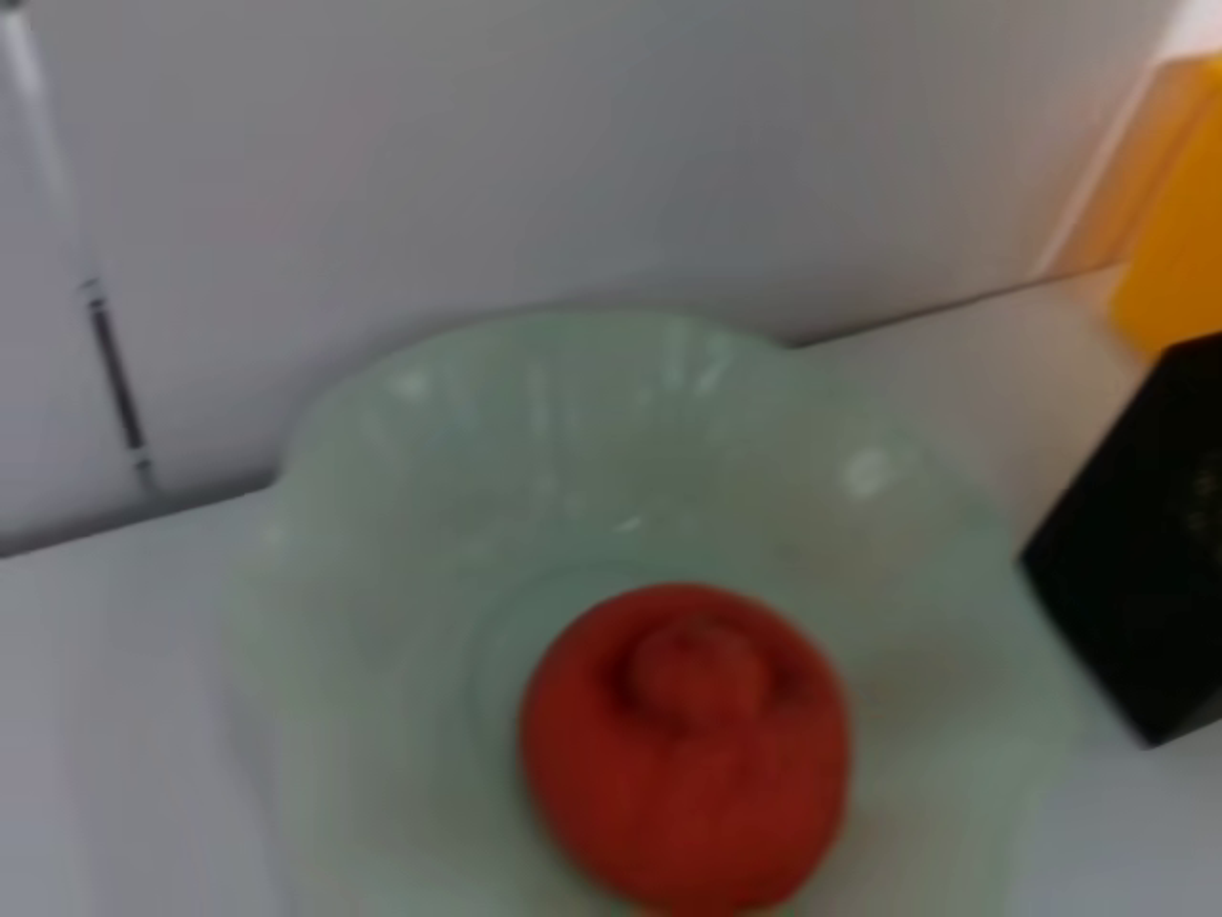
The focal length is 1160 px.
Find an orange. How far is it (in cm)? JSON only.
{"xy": [690, 746], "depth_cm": 27.3}
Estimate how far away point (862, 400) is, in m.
0.367
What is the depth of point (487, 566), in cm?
36.2
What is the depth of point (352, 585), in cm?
33.2
